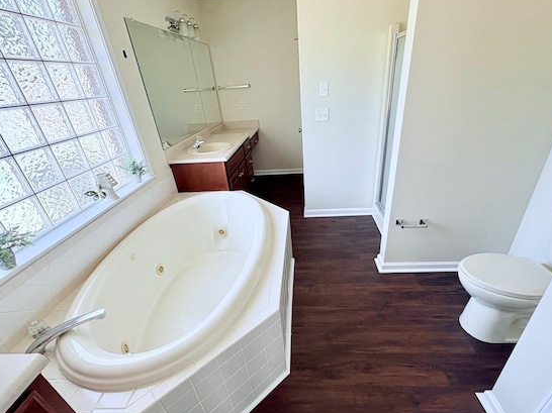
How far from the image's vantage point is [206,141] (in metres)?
3.11

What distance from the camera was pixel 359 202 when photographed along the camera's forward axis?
2.70 meters

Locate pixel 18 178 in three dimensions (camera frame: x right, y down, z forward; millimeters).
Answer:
(-1189, -129, 1305)

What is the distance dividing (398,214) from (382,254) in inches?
14.6

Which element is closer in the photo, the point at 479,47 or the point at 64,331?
the point at 64,331

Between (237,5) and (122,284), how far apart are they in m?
3.27

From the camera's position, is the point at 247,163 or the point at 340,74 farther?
the point at 247,163

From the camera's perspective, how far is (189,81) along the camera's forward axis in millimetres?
2866

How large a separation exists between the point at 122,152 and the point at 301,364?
1.83m

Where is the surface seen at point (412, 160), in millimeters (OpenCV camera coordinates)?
(837, -281, 1559)

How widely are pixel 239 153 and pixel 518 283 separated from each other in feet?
8.04

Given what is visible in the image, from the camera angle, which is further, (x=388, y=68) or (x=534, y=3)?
(x=388, y=68)

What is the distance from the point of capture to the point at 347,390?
1.22 meters

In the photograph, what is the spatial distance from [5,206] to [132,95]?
107cm

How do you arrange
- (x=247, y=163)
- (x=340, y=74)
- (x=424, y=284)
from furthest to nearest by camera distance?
(x=247, y=163) > (x=340, y=74) > (x=424, y=284)

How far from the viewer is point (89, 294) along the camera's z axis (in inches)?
50.1

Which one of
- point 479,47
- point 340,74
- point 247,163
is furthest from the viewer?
point 247,163

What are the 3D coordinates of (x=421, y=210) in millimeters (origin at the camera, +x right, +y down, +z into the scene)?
(974, 28, 1699)

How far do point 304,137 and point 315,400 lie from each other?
6.47 ft

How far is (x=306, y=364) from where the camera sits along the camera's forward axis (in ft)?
4.47

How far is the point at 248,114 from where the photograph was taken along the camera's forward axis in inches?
147

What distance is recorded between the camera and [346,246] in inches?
89.6

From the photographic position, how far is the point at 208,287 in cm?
179
